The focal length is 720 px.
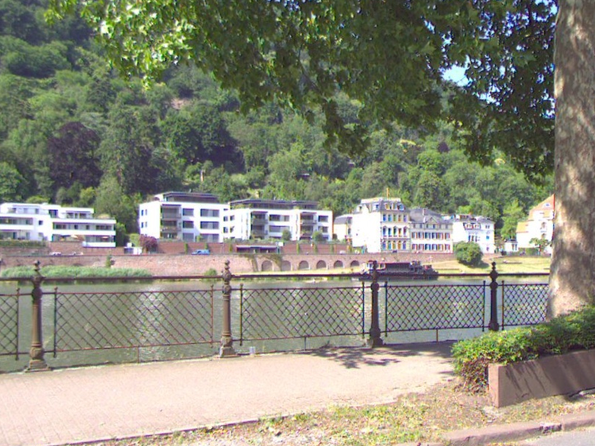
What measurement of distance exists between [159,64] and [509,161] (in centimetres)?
1076

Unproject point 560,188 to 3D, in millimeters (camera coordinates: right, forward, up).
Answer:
(3256, 8808, 411)

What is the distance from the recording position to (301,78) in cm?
1045

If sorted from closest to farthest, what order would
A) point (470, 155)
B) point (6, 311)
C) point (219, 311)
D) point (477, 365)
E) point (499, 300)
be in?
point (477, 365)
point (6, 311)
point (219, 311)
point (499, 300)
point (470, 155)

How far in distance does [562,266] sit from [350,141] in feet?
11.0

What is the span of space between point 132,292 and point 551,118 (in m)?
5.74

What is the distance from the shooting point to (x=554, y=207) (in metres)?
8.91

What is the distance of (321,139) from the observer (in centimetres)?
1081

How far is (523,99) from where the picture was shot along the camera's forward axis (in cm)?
1722

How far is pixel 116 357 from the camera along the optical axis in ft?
30.9

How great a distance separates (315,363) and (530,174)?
386 inches

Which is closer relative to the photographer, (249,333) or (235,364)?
(235,364)

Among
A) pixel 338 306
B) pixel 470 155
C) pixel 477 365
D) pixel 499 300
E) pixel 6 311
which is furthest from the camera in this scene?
pixel 470 155

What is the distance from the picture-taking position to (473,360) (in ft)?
23.8

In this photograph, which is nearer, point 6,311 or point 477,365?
point 477,365

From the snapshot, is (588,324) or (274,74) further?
(274,74)

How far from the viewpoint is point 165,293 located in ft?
32.0

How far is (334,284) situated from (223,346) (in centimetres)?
204

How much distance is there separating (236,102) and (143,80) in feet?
5.35

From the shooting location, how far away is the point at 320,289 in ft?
35.8

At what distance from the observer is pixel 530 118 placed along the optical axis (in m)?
15.6

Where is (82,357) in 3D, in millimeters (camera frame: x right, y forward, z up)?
(-2747, 9325, -1668)

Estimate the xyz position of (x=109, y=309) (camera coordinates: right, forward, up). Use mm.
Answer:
(-2404, 9309, -1067)
